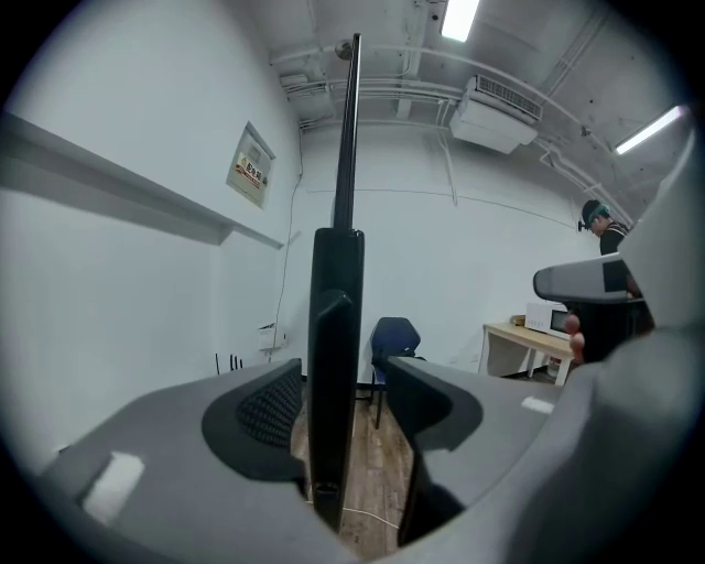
Question: Given the spot at pixel column 235, row 208 and the spot at pixel column 381, row 172, return the one farther from the camera. Use a full sentence.
Answer: In terms of distance to the camera, between the spot at pixel column 235, row 208 and the spot at pixel column 381, row 172 the larger belongs to the spot at pixel column 381, row 172.

Question: Find the depth of the spot at pixel column 217, row 167. Use a full sentence.
Answer: The scene depth at the spot at pixel column 217, row 167 is 68.6 cm.

Question: Looking at this photo, what's the depth of the spot at pixel column 290, row 251? Use a full sentence.
Answer: Seen from the camera, the spot at pixel column 290, row 251 lies at a depth of 170.8 cm.

